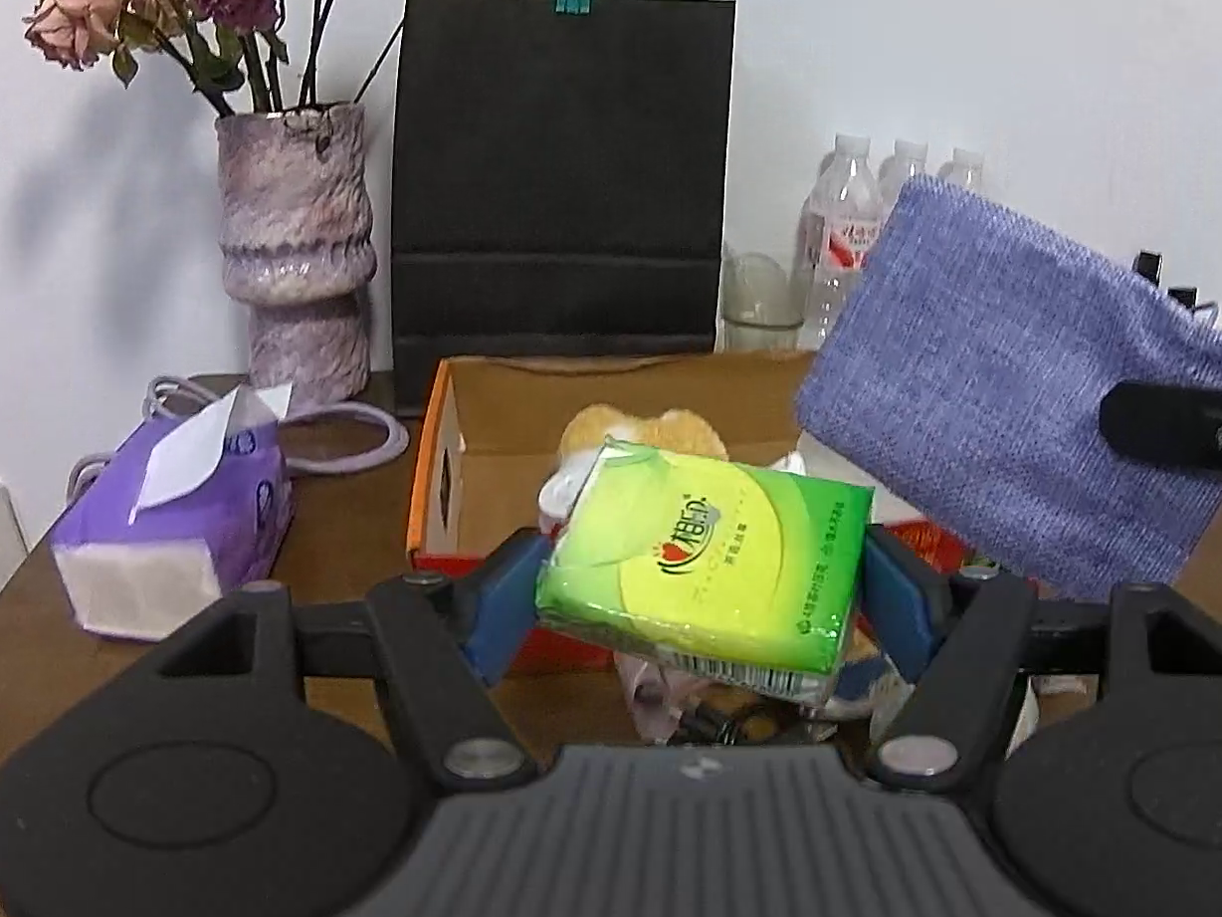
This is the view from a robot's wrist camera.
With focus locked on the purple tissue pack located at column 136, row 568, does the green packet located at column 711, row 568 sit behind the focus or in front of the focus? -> In front of the focus.
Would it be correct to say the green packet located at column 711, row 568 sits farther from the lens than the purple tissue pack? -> No.
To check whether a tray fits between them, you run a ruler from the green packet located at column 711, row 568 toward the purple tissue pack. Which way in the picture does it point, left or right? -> Left.
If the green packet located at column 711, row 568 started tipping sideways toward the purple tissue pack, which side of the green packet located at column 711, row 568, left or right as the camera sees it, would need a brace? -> Left.
